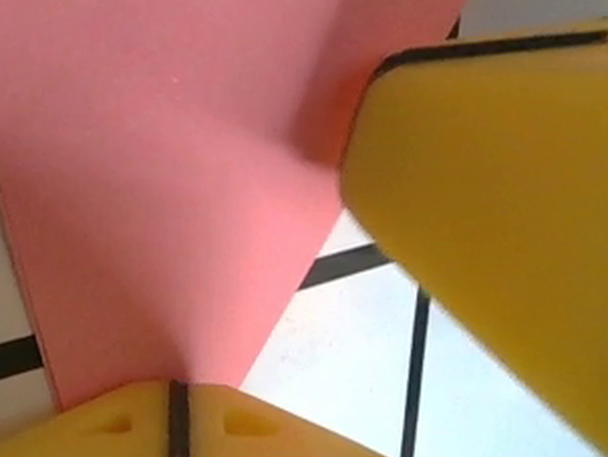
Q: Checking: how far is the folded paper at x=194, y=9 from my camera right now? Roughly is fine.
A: I'd say 3in.
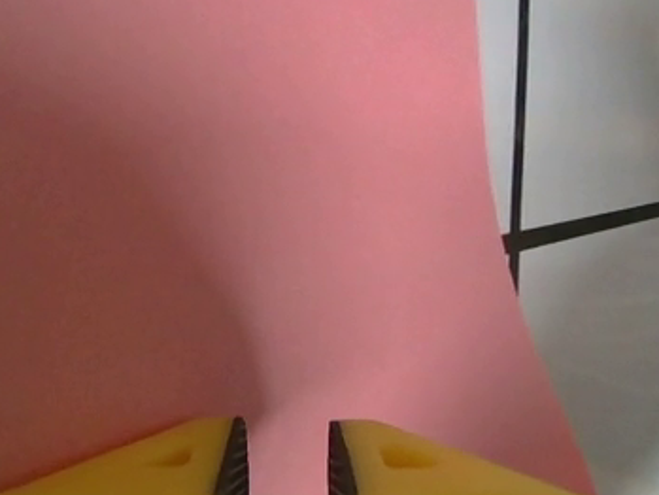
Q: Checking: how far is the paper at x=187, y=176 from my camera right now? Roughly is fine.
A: I'd say 4in.
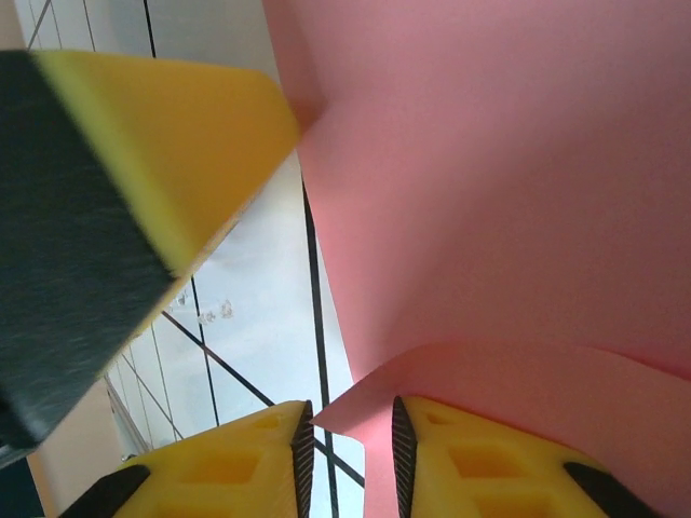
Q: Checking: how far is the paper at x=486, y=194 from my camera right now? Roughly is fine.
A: I'd say 3in.
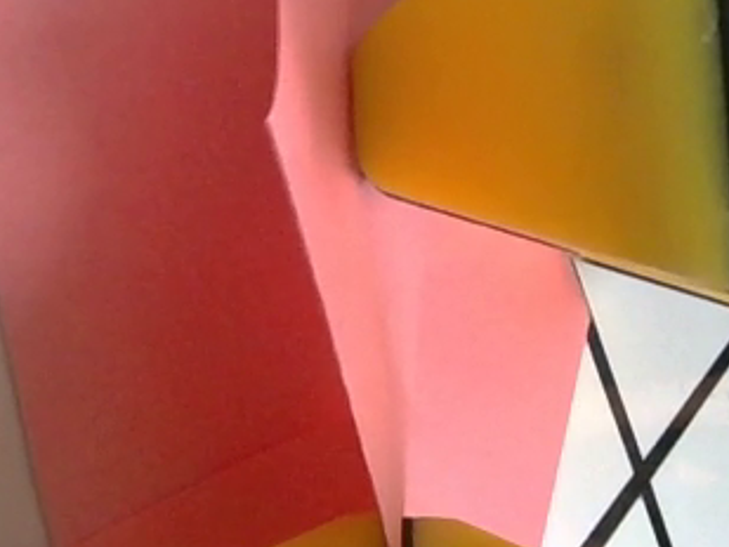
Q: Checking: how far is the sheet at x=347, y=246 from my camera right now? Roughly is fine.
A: I'd say 3in.
